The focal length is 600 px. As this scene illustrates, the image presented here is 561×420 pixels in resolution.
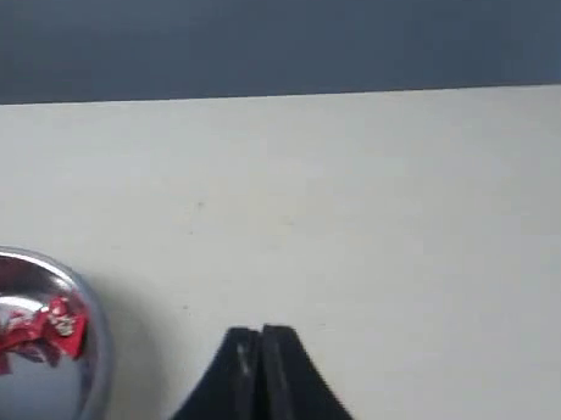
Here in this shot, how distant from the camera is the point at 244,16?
77.2cm

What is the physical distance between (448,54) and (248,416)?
0.814m

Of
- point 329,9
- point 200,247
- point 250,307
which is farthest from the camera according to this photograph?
point 329,9

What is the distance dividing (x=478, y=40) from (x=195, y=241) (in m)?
0.528

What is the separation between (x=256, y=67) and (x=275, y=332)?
0.746 m

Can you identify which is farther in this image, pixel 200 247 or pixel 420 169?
pixel 420 169

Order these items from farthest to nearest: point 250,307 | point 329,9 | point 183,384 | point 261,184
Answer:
point 329,9
point 261,184
point 250,307
point 183,384

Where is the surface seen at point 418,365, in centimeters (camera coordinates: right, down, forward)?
(9.4, 10.6, 41.1)

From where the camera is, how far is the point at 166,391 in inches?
15.63

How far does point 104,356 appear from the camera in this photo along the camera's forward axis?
37.7 centimetres

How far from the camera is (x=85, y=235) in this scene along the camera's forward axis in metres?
0.506

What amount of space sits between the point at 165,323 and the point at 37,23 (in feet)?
1.698

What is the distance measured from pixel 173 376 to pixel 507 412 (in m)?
0.217

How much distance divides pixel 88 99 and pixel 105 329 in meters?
0.539

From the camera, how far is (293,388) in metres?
0.091

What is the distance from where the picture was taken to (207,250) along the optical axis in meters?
0.491

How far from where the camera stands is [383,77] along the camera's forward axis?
84.4 cm

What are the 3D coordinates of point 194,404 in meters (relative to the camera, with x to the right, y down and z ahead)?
(-0.012, 0.028, 0.086)

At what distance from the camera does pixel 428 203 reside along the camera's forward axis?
531 millimetres

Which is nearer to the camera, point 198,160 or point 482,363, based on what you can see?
point 482,363

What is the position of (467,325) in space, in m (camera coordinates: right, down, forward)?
(0.134, 0.083, 0.435)

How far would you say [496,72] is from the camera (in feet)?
2.797
